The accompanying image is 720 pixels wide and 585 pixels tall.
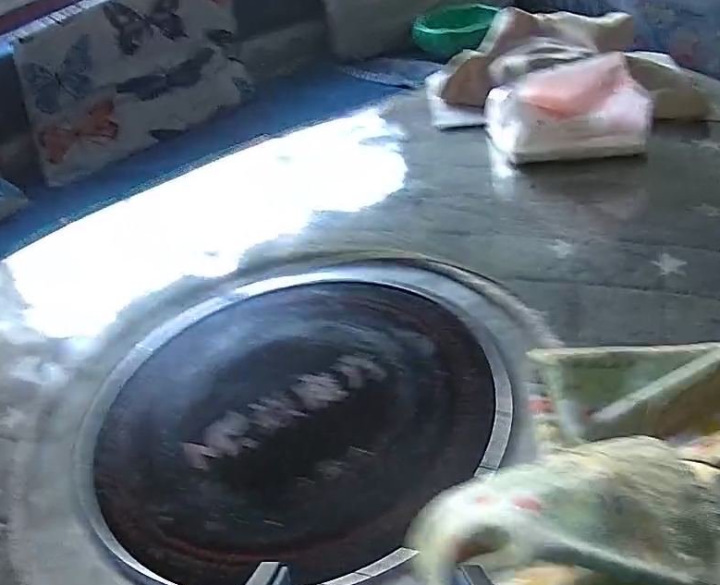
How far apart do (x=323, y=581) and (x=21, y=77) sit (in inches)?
69.06

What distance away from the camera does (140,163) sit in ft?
5.336

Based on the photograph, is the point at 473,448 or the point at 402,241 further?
the point at 402,241

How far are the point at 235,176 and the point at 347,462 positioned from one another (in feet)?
1.196

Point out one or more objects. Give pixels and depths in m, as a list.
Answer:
- plastic bin (701, 9): 1.461 m
- round dark inset (298, 425): 0.345 m
- green bowl (456, 28): 1.862 m

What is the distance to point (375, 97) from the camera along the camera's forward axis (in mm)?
1686

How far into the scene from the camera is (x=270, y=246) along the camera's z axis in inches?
19.53

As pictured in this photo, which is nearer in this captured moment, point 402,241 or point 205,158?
point 402,241

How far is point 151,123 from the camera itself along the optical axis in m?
1.715

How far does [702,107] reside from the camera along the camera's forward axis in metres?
0.586

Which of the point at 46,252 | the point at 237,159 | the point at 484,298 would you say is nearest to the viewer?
the point at 484,298

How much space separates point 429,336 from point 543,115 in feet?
0.803

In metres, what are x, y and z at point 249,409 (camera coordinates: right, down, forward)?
(-0.059, 0.062, 0.360)

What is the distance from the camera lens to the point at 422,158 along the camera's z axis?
57.8 cm

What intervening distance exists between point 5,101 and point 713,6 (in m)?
1.806

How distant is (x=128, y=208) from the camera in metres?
0.602

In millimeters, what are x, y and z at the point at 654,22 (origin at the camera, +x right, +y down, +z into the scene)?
(758, -741, 1598)

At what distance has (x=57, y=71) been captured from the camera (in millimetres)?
1627
